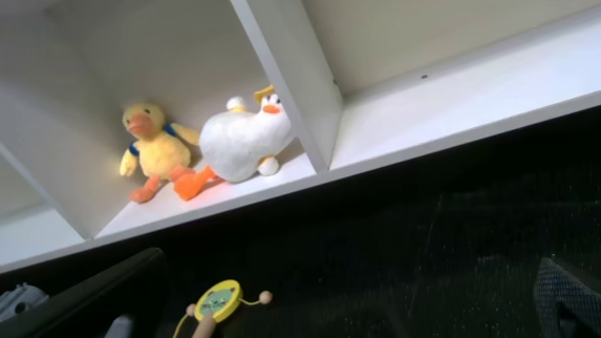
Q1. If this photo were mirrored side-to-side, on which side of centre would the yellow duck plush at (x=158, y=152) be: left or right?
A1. right

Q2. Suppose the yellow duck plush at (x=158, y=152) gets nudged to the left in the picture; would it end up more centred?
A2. no

